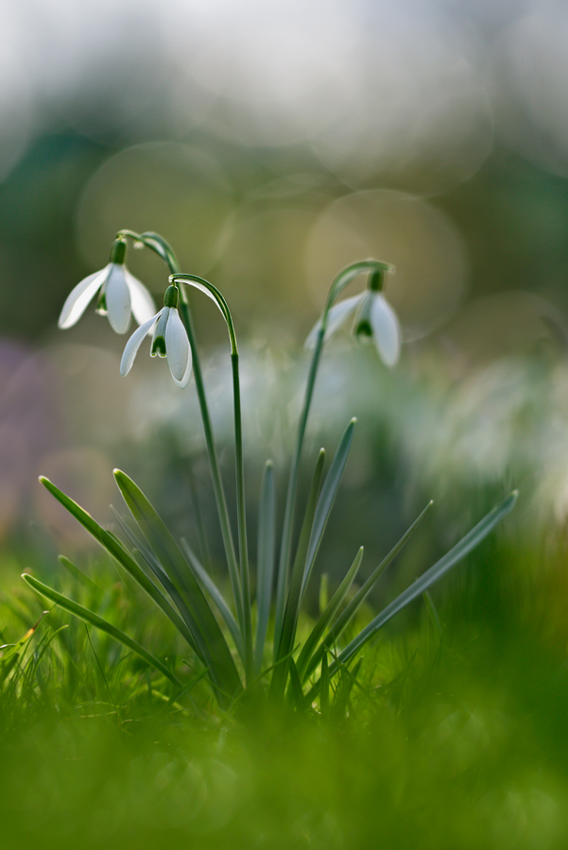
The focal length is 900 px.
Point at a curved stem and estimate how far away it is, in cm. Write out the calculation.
Location: (208, 430)
Opposite edges: (155, 233), (246, 664)
Apparent size = sqrt((246 - 155)^2 + (664 - 233)^2) = 441 px
Real size ≈ 13.1 cm
Distance from the camera = focal length * real size / apparent size = 900 * 13.1 / 441 = 26.7 cm
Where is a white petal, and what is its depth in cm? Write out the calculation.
Location: (178, 348)
Opposite edges: (172, 307), (182, 385)
Apparent size = sqrt((182 - 172)^2 + (385 - 307)^2) = 79 px
Real size ≈ 2.1 cm
Distance from the camera = focal length * real size / apparent size = 900 * 2.1 / 79 = 23.9 cm
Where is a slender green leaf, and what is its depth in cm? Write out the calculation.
Location: (295, 586)
Opposite edges: (276, 698), (321, 449)
Apparent size = sqrt((321 - 276)^2 + (698 - 449)^2) = 253 px
Real size ≈ 7.3 cm
Distance from the camera = focal length * real size / apparent size = 900 * 7.3 / 253 = 26.0 cm
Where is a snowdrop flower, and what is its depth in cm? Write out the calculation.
Location: (163, 340)
Opposite edges: (168, 286), (178, 385)
Apparent size = sqrt((178 - 168)^2 + (385 - 286)^2) = 100 px
Real size ≈ 2.7 cm
Distance from the camera = focal length * real size / apparent size = 900 * 2.7 / 100 = 24.3 cm
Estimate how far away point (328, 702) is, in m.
0.243
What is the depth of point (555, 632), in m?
0.279
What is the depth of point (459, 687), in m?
0.235
